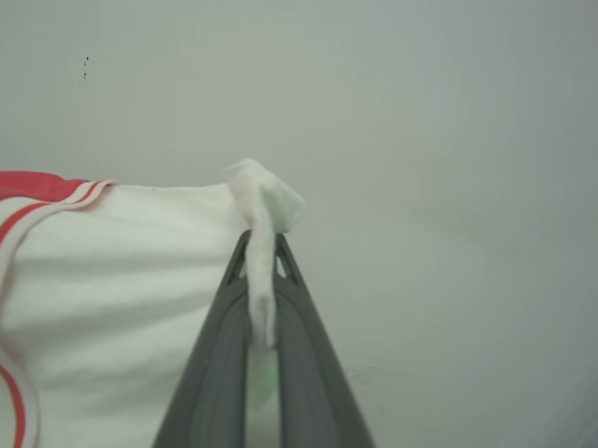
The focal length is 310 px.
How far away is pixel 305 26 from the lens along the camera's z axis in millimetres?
398

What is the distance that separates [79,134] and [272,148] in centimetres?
31.9

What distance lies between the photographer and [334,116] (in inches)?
17.72

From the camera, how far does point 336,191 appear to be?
1.681ft

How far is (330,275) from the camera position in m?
0.56

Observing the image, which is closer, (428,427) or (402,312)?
(402,312)

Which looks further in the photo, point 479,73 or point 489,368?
point 489,368

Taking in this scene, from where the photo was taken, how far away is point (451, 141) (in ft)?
1.53

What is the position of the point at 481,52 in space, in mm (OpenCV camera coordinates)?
(239, -226, 420)

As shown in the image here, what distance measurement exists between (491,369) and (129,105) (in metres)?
0.84

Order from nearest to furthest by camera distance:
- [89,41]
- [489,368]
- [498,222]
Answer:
[89,41] < [498,222] < [489,368]

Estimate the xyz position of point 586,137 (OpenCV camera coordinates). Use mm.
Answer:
(403, -122, 458)

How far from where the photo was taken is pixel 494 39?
416mm

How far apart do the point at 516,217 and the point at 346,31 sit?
415 mm

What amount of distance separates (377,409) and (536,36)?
69.8 cm

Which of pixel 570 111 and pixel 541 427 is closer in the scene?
pixel 570 111

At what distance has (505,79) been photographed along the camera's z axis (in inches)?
16.98

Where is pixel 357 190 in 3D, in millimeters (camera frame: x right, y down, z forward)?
(95, -55, 515)

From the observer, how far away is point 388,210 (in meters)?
0.53

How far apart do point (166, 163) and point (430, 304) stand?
534mm

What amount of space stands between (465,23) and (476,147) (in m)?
0.17

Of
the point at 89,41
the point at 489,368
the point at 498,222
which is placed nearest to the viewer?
the point at 89,41

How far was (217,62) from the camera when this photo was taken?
1.357 ft
